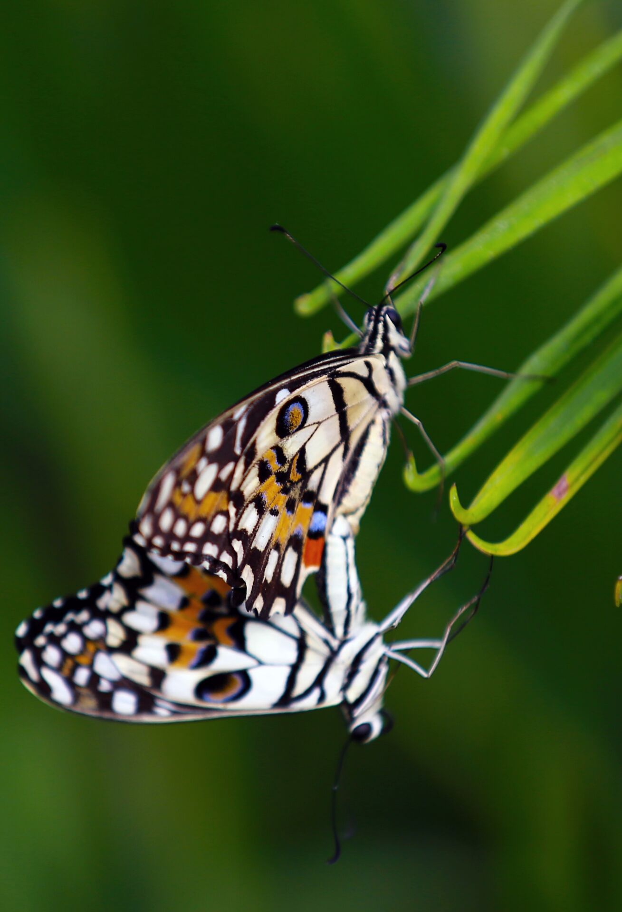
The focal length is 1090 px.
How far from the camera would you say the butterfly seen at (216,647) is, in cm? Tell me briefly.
The distance from the camera to the butterfly seen at (216,647) is 15.8 centimetres.
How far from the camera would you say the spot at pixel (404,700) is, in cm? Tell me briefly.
The distance from the camera to the spot at pixel (404,700) is 19.3 centimetres.
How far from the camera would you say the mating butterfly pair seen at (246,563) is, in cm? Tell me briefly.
The distance from the camera to the mating butterfly pair seen at (246,563) is 14.0 centimetres.
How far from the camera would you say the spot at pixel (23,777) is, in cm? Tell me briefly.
The distance from the camera to the spot at pixel (23,777) is 19.6 centimetres.
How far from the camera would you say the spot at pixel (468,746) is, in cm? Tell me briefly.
The distance from the camera to the spot at pixel (468,746) is 18.9 centimetres.
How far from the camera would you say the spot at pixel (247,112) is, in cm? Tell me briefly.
The distance from the camera to the spot at pixel (247,112) is 17.5 centimetres.
